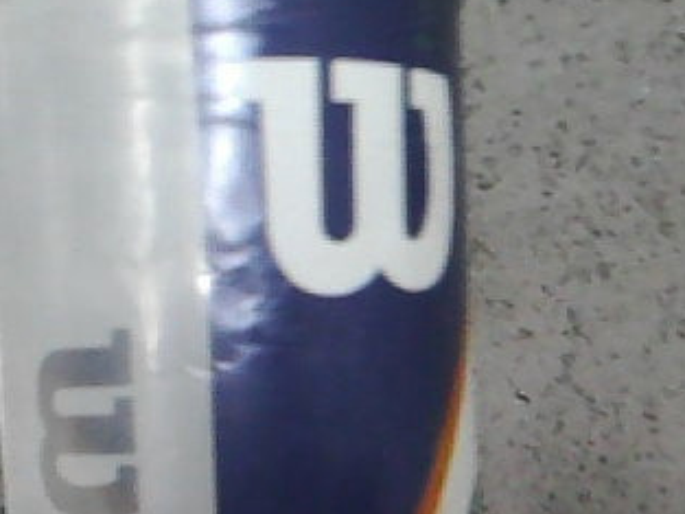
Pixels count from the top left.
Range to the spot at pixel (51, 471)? Approximately 4.6 inches.
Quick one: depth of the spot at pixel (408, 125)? Approximately 4.8 inches.
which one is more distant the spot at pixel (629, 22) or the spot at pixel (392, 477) The spot at pixel (629, 22).
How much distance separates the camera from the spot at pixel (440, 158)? Approximately 4.9 inches.
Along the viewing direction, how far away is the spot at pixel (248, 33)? Approximately 4.5 inches.
